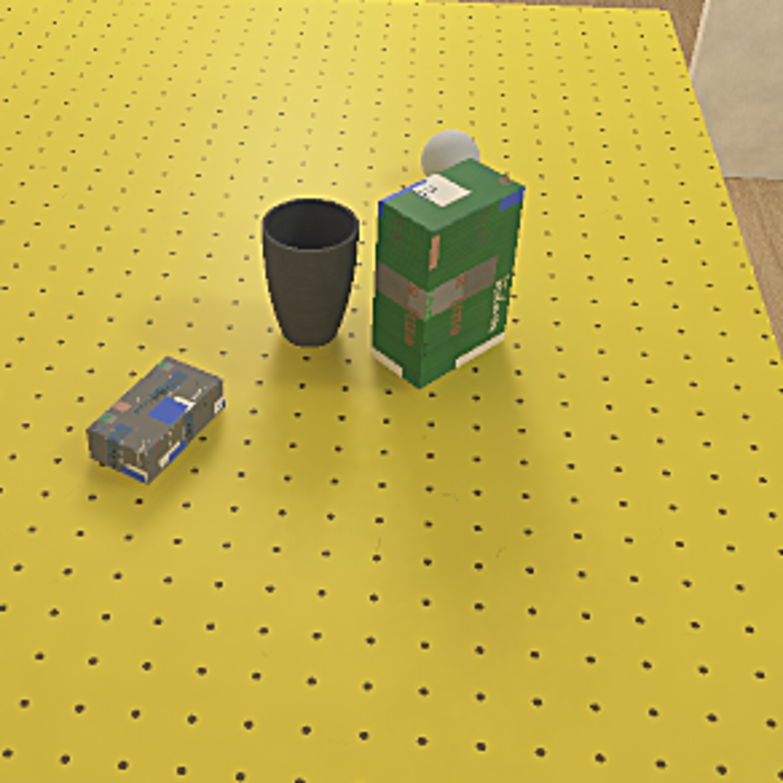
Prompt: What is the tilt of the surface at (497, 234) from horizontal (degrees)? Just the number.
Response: 90

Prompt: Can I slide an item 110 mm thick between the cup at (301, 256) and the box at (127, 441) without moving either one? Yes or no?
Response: no

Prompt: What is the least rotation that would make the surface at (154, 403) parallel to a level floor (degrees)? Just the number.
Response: 0

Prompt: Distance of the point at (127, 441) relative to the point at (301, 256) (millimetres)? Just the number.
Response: 144

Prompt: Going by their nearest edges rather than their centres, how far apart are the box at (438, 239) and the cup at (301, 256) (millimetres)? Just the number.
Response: 16

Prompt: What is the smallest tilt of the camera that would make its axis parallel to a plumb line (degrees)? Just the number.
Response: 49

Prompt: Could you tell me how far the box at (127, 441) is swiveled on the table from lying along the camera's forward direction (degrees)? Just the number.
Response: 25

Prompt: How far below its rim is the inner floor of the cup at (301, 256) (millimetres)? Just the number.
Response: 76

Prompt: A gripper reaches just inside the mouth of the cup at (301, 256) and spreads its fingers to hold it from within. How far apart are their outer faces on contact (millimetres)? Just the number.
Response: 52

